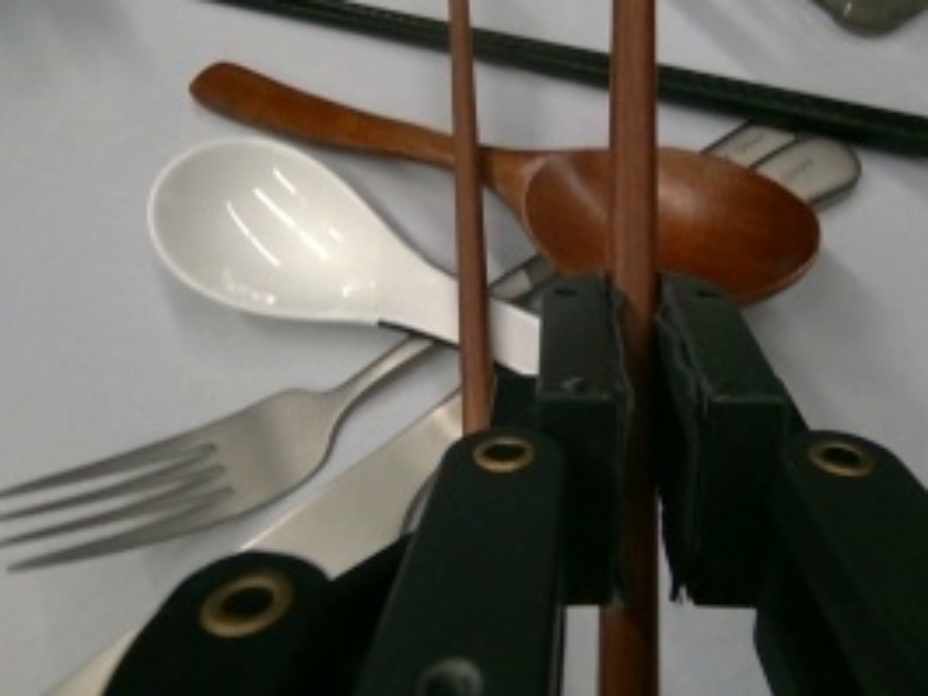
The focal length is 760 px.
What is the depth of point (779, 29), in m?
0.21
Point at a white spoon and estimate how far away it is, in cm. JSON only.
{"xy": [271, 239], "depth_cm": 18.2}
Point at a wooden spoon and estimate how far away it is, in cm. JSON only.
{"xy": [737, 229], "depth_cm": 15.6}
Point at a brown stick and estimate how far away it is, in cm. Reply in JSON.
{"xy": [464, 61], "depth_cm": 20.1}
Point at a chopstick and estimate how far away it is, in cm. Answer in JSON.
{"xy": [880, 127], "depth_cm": 18.2}
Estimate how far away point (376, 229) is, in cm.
18.2
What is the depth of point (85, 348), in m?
0.19
